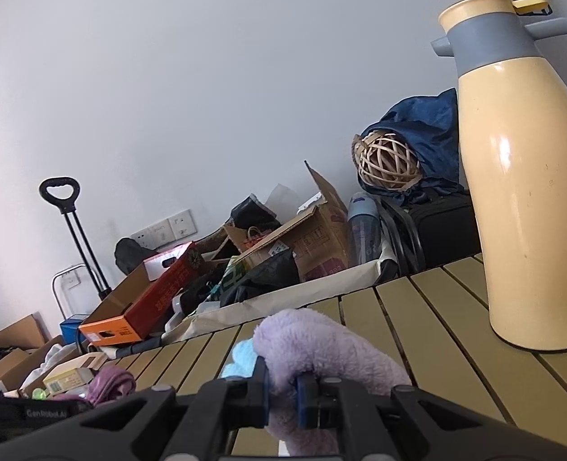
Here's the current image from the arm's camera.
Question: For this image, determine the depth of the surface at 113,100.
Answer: Approximately 112.2 cm

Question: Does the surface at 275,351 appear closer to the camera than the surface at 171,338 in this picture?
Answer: Yes

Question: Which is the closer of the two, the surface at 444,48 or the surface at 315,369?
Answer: The surface at 315,369

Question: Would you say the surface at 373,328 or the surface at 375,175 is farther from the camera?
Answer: The surface at 375,175

